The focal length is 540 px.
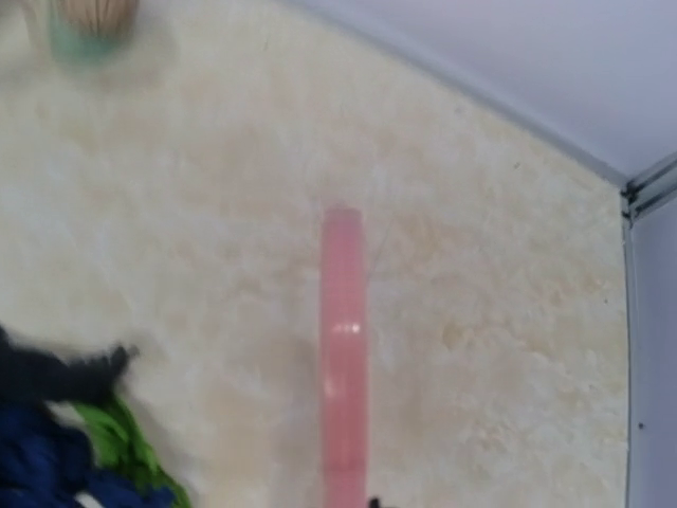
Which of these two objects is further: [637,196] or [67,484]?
[637,196]

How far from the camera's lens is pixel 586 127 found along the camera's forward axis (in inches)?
20.35

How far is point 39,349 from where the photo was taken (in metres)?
0.25

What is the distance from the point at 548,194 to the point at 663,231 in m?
0.17

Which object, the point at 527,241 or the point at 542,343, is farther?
the point at 527,241

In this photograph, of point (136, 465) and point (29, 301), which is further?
point (29, 301)

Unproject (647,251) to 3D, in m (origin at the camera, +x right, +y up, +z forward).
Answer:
(0.339, 0.003, 0.532)

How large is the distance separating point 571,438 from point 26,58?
18.23 inches

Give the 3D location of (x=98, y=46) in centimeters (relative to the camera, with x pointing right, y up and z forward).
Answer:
(-15.5, 13.8, 32.7)

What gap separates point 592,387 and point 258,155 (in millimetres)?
305

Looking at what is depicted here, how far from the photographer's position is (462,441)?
0.32 m

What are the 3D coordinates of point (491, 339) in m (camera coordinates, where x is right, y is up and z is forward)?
(0.111, -0.060, 0.368)

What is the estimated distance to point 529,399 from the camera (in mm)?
359

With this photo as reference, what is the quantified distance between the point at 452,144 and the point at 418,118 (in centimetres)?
3.6

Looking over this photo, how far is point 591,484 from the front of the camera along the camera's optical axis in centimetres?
35.0

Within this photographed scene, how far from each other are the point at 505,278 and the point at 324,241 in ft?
0.49

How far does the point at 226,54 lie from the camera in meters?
0.39

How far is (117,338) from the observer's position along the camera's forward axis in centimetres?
27.1

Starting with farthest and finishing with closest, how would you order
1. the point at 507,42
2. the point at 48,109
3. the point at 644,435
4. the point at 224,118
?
the point at 507,42, the point at 644,435, the point at 224,118, the point at 48,109

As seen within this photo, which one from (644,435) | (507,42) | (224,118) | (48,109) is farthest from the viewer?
(507,42)

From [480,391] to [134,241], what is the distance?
23.8cm

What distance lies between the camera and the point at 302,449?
0.931ft

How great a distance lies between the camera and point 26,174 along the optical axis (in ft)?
0.95
